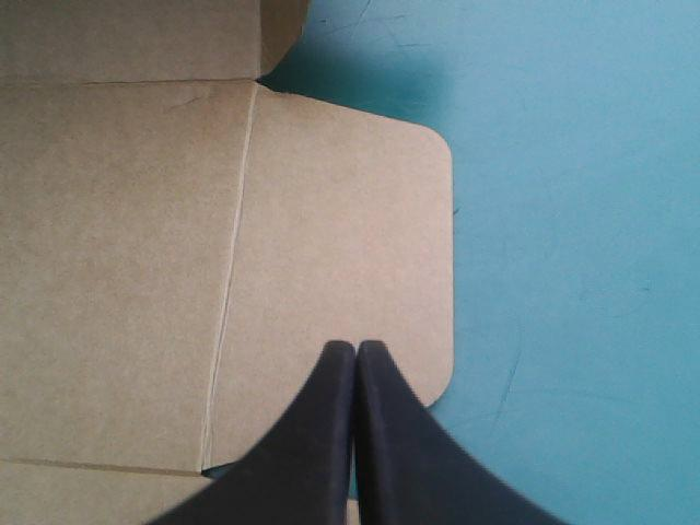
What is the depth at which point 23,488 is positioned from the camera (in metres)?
0.22

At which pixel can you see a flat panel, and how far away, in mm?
(361,240), 250 mm

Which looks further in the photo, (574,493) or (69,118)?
(69,118)

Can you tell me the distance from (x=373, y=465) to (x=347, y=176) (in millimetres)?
198

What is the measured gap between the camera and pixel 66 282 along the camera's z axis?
0.830 feet

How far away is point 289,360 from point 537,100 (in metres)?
0.18

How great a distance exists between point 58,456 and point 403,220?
17.7 cm

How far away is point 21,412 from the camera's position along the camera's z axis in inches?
9.14

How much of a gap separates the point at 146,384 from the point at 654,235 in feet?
0.76

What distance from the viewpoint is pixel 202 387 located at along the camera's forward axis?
9.05 inches

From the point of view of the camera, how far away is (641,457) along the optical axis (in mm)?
208

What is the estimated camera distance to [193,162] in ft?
0.90

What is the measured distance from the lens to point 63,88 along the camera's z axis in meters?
0.30

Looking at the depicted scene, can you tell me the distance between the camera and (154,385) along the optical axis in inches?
9.14

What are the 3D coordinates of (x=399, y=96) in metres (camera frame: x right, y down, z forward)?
(0.027, -0.074, 0.283)

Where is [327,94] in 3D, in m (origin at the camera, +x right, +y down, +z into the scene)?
(-0.011, -0.076, 0.288)
